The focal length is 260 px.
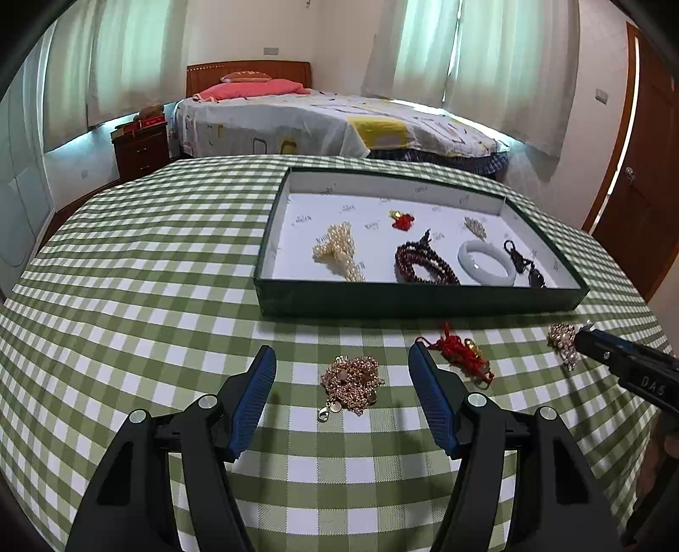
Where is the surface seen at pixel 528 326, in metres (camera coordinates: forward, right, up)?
(0.192, 0.169, -0.039)

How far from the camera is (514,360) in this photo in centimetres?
16.4

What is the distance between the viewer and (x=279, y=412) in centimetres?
12.7

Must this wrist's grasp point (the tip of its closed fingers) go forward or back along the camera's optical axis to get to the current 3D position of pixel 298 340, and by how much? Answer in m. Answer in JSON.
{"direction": "forward", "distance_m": 0.033}

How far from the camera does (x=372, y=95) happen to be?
5.875 feet

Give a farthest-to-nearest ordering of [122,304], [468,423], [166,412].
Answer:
[122,304], [166,412], [468,423]

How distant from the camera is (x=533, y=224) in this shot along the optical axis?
28.5cm

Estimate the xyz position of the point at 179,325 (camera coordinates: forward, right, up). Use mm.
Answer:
(157, -116, -29)

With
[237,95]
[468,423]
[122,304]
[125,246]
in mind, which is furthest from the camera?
[237,95]

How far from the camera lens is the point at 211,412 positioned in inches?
2.61

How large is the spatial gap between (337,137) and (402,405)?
0.598 meters

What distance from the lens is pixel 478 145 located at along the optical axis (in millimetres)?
1078

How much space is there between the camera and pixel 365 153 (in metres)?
0.548

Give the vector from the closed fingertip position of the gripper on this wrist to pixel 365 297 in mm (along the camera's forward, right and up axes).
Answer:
(33, 14, 27)

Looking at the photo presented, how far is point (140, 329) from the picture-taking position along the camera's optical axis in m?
0.148

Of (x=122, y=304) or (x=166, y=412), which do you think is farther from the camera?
(x=122, y=304)

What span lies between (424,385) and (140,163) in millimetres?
2249

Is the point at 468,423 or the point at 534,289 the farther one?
the point at 534,289

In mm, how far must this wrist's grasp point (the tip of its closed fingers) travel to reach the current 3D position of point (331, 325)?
47

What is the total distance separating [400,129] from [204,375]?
731mm

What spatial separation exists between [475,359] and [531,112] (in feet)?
5.925

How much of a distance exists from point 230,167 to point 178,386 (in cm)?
38.4

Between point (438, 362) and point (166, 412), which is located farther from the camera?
point (438, 362)

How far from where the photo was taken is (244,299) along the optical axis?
0.183 m

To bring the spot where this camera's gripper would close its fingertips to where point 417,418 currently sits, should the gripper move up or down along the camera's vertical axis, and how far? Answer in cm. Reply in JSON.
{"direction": "down", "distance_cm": 4.3}

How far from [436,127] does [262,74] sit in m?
1.694

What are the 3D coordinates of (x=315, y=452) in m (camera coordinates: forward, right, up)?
(0.113, -0.014, -0.086)
